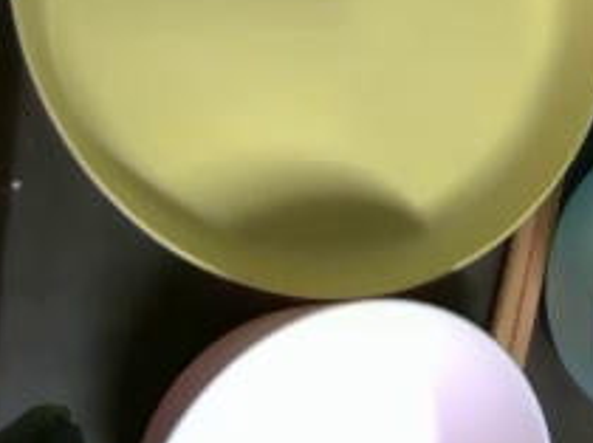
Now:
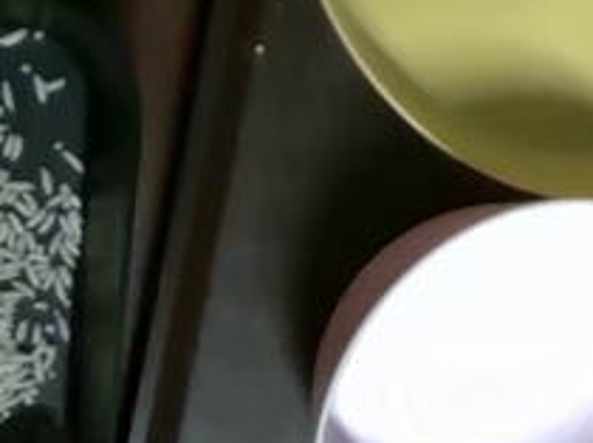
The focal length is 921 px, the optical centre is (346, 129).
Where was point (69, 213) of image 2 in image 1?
out of view
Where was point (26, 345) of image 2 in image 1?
out of view
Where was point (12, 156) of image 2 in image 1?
out of view
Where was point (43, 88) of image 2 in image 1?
out of view
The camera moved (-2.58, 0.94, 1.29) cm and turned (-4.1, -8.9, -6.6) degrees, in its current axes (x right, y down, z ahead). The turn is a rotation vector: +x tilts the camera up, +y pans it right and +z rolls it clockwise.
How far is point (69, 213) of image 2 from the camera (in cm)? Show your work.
Same point in image 1: out of view, so can't triangulate
Depth ≈ 22.5 cm
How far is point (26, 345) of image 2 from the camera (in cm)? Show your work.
Same point in image 1: out of view, so can't triangulate
Depth ≈ 22.6 cm
